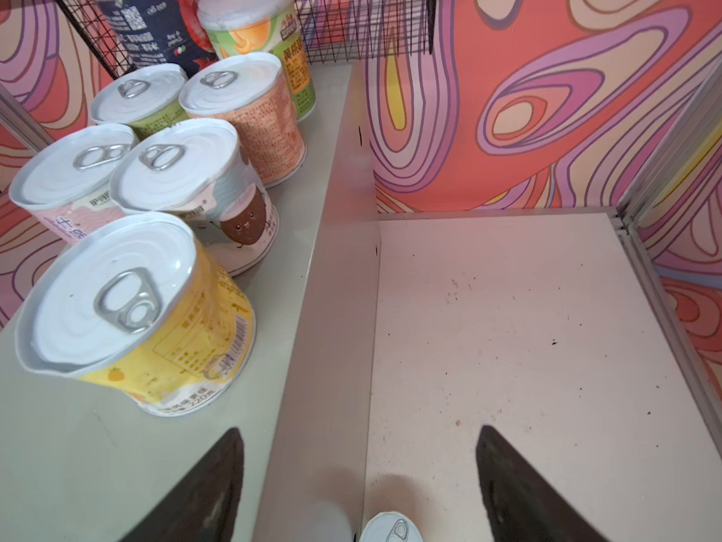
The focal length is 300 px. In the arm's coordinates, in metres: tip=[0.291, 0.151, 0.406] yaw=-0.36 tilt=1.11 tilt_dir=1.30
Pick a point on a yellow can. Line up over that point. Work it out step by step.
Yellow can: at (136, 315)
Where the gripper would land: (400, 492)
Gap right in the picture ≈ -0.082 m
Gap up in the picture ≈ 0.042 m
Picture right, in the arm's axes = (cos(yaw), sin(yaw)) = (cos(-0.36), sin(-0.36)) = (0.936, -0.352)
Picture up, in the arm's axes = (-sin(yaw), cos(yaw)) = (0.352, 0.936)
Move = gap right × picture right + gap up × picture up = -0.082 × (0.936, -0.352) + 0.042 × (0.352, 0.936) = (-0.062, 0.068) m
Target = tip + move = (0.291, 0.151) + (-0.062, 0.068) = (0.229, 0.219) m
Distance to move = √((-0.062)² + 0.068²) = 0.092 m
Already lined up (within 0.02 m)? 0.092 ≥ 0.02, so no
